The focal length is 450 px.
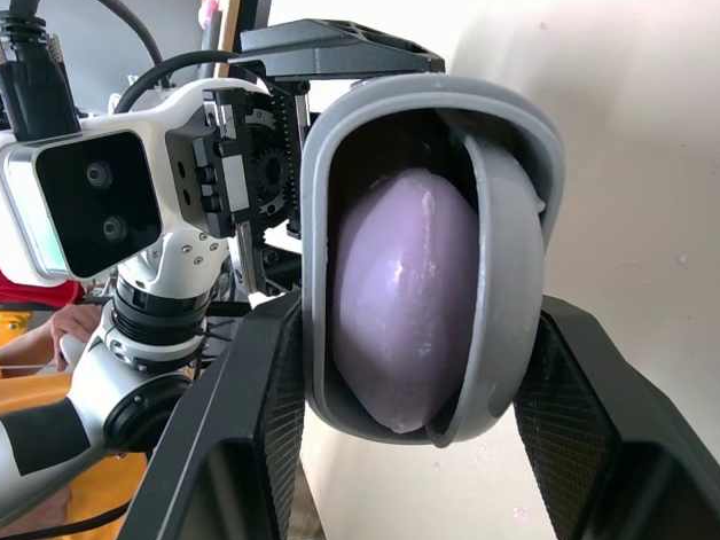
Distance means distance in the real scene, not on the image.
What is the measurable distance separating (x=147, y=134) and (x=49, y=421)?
0.226 m

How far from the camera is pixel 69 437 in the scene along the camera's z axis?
10.99 inches

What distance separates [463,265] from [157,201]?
0.448 feet

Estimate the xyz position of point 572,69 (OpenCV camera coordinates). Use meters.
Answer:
(0.071, -0.067, 0.147)

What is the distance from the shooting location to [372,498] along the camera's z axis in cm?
25.7

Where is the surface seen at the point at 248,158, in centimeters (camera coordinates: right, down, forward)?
(-3.9, -3.9, 15.5)

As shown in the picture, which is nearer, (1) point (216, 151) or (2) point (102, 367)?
(1) point (216, 151)

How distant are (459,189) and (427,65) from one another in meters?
0.041

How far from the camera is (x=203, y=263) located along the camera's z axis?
242 millimetres

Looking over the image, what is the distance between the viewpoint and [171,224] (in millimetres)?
172

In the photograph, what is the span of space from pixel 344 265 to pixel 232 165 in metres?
0.098

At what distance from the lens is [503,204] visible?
62 mm

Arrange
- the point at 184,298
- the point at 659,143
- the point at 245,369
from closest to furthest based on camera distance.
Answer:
the point at 245,369
the point at 659,143
the point at 184,298

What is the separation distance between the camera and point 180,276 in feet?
0.788

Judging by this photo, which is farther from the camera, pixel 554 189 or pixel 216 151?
pixel 216 151

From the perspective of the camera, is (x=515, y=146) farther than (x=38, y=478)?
No

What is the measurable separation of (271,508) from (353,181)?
0.051 metres

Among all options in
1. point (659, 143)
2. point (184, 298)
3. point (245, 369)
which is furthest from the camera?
point (184, 298)

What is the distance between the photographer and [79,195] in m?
0.141

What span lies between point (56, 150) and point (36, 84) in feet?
0.084

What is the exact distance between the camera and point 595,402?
59 mm

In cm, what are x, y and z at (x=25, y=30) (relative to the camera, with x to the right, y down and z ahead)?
(-10.4, -7.5, 13.7)

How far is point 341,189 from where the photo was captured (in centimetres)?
7.4
